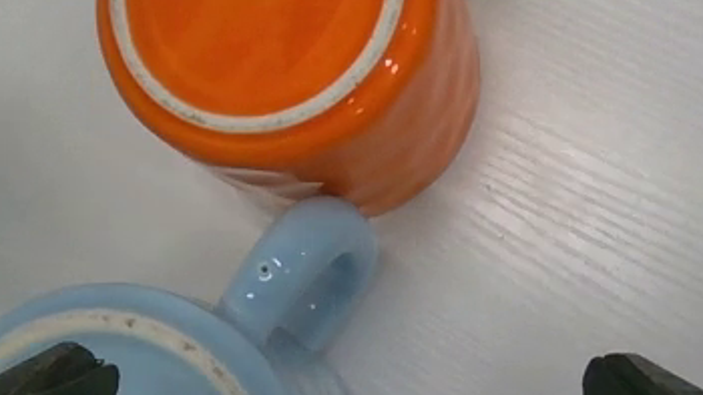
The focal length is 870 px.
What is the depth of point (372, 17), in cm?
18.7
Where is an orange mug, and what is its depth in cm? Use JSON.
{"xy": [282, 11], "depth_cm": 19.3}
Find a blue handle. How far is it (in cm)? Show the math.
Position in the image: (300, 281)
Edges: (257, 344), (355, 206)
Size in pixels = √((355 - 257)² + (344 - 206)²) = 169 px
True size ≈ 4.2 cm
Depth = focal length × true size / size in pixels = 870 × 4.2 / 169 = 21.6 cm
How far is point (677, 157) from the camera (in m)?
0.251
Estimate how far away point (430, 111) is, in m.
0.214
